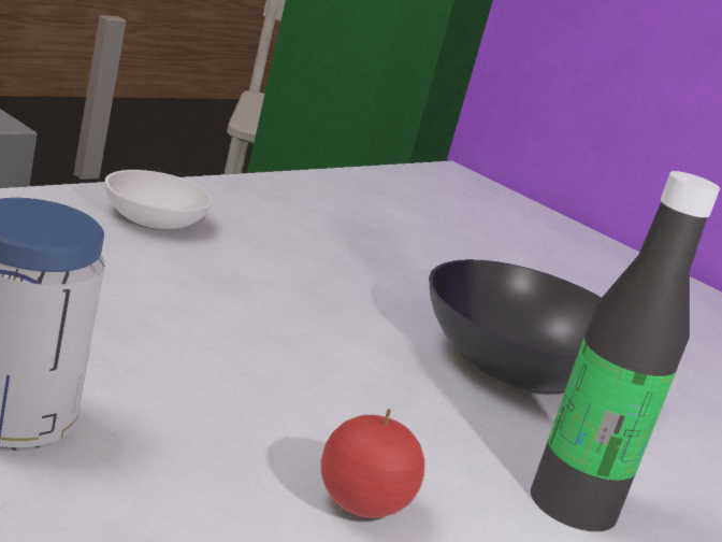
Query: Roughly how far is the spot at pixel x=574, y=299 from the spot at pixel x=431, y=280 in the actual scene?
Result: 15.1 cm
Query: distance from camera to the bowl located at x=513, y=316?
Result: 98.6 cm
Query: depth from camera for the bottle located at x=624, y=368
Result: 68.1 cm
